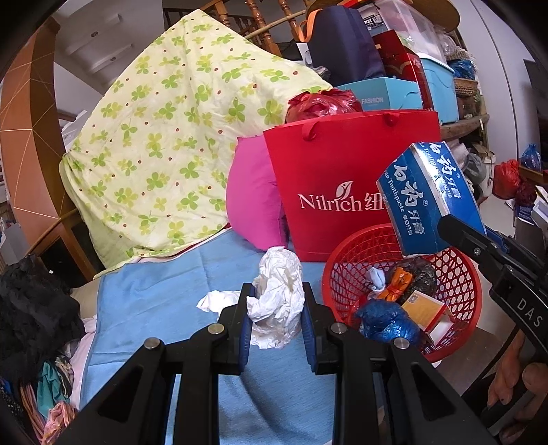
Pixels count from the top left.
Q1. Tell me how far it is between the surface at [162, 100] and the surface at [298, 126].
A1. 990 millimetres

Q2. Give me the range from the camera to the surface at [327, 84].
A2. 562 millimetres

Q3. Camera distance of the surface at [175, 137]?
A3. 932 millimetres

